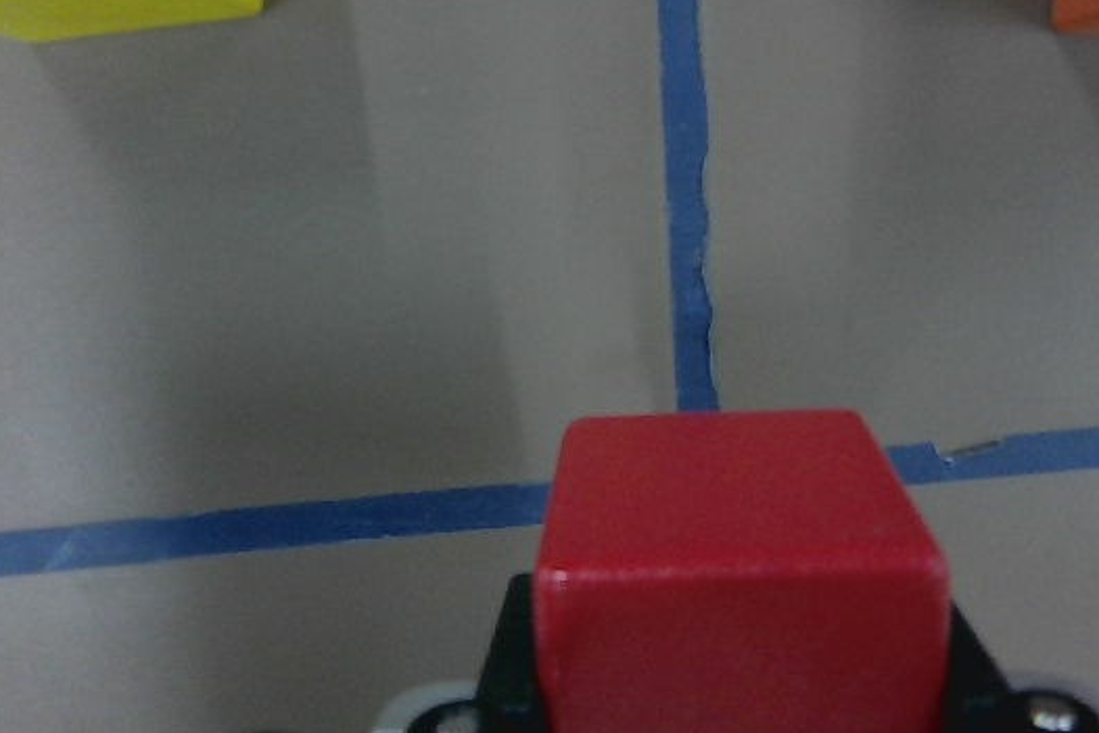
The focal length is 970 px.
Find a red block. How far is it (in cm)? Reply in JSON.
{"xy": [744, 587], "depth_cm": 11.8}
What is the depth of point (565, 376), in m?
0.213
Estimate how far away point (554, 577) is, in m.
0.119
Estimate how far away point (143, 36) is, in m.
0.198
